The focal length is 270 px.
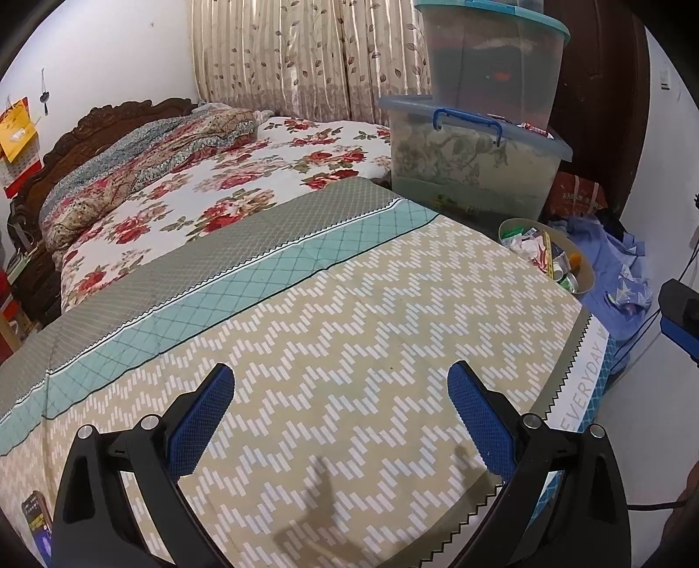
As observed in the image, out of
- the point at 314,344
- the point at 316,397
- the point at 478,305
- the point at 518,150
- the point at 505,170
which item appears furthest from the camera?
the point at 505,170

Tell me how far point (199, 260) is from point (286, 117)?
138.7 centimetres

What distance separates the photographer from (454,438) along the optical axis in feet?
0.58

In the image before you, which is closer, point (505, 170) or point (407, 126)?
point (505, 170)

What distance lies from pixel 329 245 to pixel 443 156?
14.90 inches

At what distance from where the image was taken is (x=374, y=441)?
183 mm

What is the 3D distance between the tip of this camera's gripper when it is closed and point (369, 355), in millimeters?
114

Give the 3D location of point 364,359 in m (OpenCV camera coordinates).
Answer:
(0.019, 0.058, 0.238)

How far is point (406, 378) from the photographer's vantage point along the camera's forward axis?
222 millimetres

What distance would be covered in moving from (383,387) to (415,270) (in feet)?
0.54

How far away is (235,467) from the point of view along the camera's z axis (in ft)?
0.54

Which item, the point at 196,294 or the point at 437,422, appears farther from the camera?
the point at 196,294

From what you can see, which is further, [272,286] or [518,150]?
[518,150]

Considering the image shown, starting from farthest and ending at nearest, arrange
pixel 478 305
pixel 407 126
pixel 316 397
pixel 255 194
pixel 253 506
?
pixel 255 194
pixel 407 126
pixel 478 305
pixel 316 397
pixel 253 506

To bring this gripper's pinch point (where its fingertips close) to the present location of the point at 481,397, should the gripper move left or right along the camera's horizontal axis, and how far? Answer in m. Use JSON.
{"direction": "right", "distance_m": 0.050}

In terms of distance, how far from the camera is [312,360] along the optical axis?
0.784 feet

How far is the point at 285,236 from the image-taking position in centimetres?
40.7

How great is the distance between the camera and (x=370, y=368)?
0.23 m

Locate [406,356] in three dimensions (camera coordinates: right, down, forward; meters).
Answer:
(0.057, 0.056, 0.236)

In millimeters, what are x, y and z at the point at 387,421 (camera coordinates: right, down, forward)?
(35, 100, 194)

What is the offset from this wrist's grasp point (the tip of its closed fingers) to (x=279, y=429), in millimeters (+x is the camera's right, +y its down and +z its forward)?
(-51, 72, 60)

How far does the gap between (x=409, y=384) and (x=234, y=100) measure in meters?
2.07

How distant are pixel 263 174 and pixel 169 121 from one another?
140.8 cm

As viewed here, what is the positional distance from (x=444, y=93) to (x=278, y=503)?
76.2 cm

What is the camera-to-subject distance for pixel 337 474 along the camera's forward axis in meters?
0.17

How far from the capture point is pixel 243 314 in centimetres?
28.4

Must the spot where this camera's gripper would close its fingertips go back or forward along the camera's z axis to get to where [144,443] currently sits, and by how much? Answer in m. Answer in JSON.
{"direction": "back", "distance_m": 0.078}
